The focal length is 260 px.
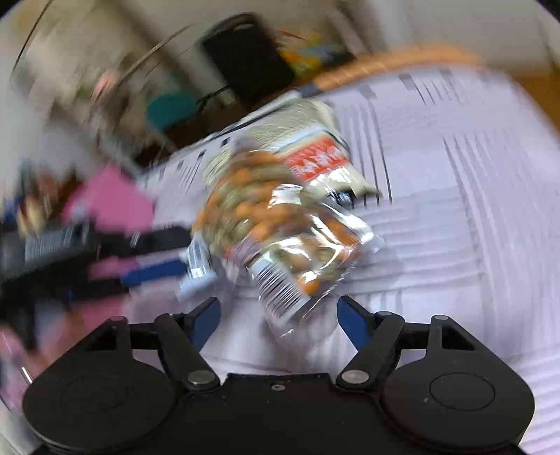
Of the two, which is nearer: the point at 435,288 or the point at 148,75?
the point at 435,288

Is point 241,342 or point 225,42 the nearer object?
point 241,342

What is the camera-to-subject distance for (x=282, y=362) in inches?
6.71

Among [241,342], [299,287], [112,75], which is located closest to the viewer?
[299,287]

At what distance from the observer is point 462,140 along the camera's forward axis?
6.92 inches

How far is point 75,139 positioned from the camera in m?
1.389

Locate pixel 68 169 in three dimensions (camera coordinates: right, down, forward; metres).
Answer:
(-1.459, -0.524, 1.346)

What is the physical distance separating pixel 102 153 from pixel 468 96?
1.959 meters

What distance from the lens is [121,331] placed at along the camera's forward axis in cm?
7.3

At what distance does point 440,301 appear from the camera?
140 mm

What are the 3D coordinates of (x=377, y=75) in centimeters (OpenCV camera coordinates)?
(13.6, -23.1, 28.3)

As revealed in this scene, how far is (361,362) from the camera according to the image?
64 mm

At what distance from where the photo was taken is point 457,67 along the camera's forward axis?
0.218 meters

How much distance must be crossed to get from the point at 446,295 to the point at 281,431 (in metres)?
0.145

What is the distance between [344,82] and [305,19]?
1.330 m

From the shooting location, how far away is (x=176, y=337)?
7.7 cm

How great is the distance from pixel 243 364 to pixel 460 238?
181 millimetres

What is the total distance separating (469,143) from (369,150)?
97mm

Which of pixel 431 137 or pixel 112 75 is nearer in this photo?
pixel 431 137

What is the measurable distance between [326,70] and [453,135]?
135.9 centimetres

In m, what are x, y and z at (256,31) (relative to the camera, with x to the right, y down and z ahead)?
(-0.102, -1.069, 0.992)

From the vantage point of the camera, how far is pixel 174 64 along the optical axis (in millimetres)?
1178

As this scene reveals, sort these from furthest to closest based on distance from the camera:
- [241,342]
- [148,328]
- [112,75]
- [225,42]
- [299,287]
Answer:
1. [225,42]
2. [112,75]
3. [241,342]
4. [299,287]
5. [148,328]
